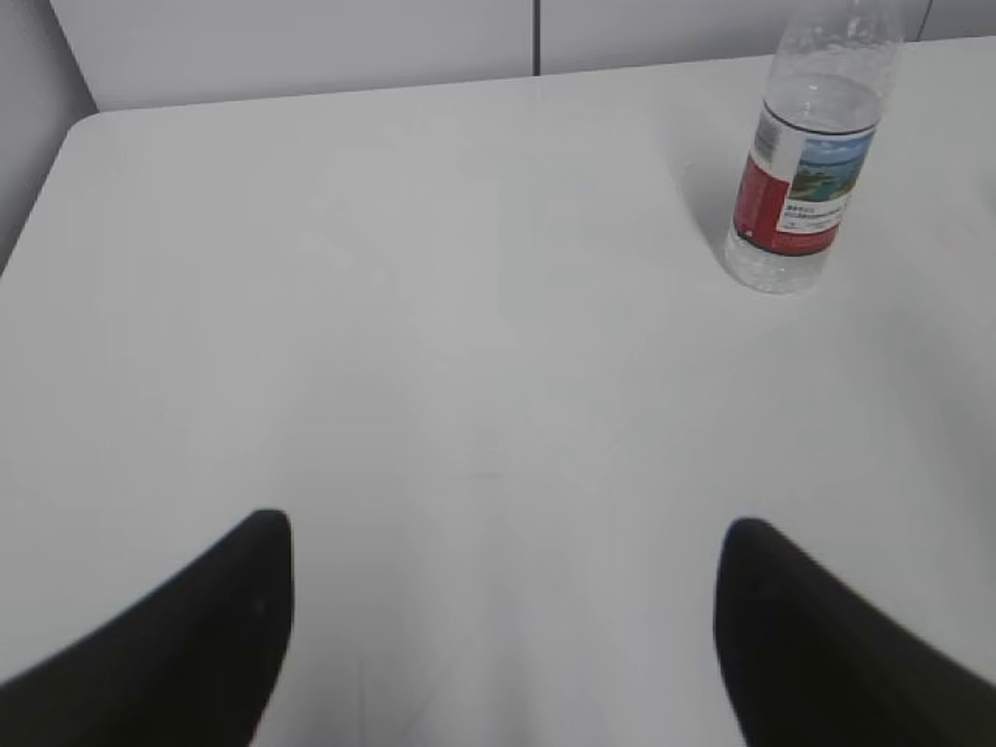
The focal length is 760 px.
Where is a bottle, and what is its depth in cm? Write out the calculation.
Location: (805, 164)
Edge pixels: (759, 120), (866, 159)
Span in pixels = sqrt((866 - 759)**2 + (159 - 120)**2) = 114 px
Actual span ~ 6.1 cm
Depth = focal length * actual span / span in pixels = 760 * 6.1 / 114 = 40.7 cm
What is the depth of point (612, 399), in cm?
43.9
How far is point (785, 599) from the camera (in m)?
0.096
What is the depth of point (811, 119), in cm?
40.8
